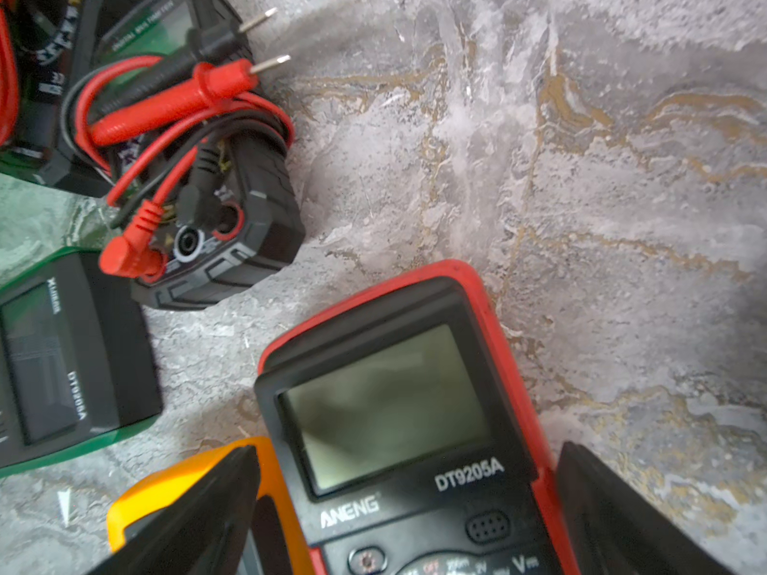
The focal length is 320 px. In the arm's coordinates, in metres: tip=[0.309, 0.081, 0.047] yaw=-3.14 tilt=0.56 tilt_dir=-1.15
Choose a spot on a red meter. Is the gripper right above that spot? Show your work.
Red meter: pixel (391, 422)
Going straight down, the gripper lands at: (418, 458)
Gap right in the image: about -0.009 m
Gap up in the image: about 0.010 m
Image right, in the arm's axes = (cos(yaw), sin(yaw)) = (cos(-3.14), sin(-3.14)) = (-1.000, -0.002)
Image up, in the arm's axes = (-sin(yaw), cos(yaw)) = (0.002, -1.000)
Move = gap right * image right + gap up * image up = -0.009 * (-1.000, -0.002) + 0.010 * (0.002, -1.000) = (0.009, -0.010) m
New position = tip + move = (0.309, 0.081) + (0.009, -0.010) = (0.318, 0.071) m
Distance to move = sqrt(0.009^2 + (-0.010)^2) = 0.013 m
Lined up (within 0.02 m)? 0.013 < 0.02, so yes
